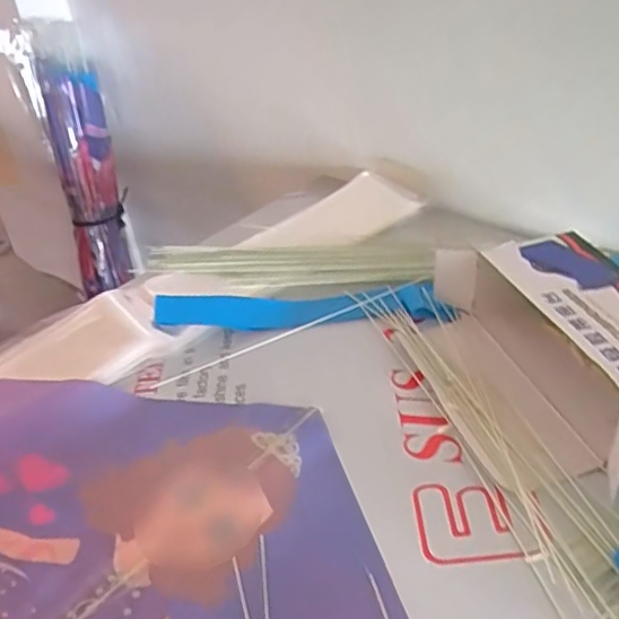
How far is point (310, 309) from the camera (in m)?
0.66
